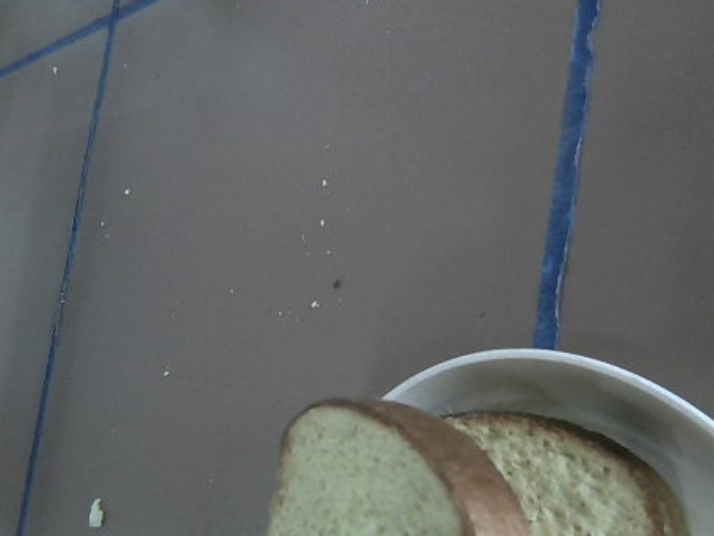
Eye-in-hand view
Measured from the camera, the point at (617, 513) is 185 mm away.
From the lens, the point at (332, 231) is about 332 mm away.
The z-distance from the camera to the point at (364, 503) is 163 mm.
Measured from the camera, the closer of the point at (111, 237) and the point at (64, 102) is the point at (111, 237).
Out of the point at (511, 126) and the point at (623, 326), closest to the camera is the point at (623, 326).
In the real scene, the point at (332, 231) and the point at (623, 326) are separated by 150 mm, point to point.
